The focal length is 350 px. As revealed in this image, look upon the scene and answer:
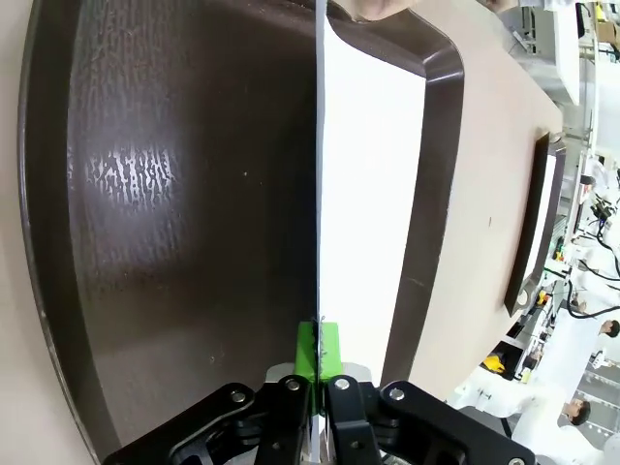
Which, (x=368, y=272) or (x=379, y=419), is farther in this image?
(x=368, y=272)

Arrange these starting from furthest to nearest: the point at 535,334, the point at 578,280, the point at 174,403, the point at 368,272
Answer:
the point at 535,334 > the point at 578,280 > the point at 368,272 > the point at 174,403

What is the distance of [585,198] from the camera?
188.1cm

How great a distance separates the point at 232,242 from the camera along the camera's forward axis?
0.18 meters

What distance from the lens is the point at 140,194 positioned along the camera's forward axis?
142 mm

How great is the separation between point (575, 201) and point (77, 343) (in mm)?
2402

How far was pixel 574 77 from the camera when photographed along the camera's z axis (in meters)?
1.00

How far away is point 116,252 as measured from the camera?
14.2 centimetres

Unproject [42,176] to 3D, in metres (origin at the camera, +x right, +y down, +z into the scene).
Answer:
(-0.098, -0.022, 0.101)

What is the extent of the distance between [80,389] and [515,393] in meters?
1.04

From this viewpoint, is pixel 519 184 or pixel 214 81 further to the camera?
pixel 519 184

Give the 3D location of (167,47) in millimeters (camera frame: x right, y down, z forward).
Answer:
(-62, -83, 129)

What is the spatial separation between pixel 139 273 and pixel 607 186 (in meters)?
2.77

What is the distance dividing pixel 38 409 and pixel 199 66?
194 millimetres

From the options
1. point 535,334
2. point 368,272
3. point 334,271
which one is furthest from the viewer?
point 535,334

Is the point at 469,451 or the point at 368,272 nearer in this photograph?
the point at 469,451

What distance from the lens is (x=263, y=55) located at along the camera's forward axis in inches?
6.33

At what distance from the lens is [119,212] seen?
138 millimetres

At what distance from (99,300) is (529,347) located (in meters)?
2.58

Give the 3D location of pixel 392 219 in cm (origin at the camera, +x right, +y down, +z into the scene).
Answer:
(6.4, -1.4, 26.6)

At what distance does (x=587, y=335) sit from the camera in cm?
180.7

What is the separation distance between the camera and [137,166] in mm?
138

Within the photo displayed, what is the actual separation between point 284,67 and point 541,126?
0.62 m
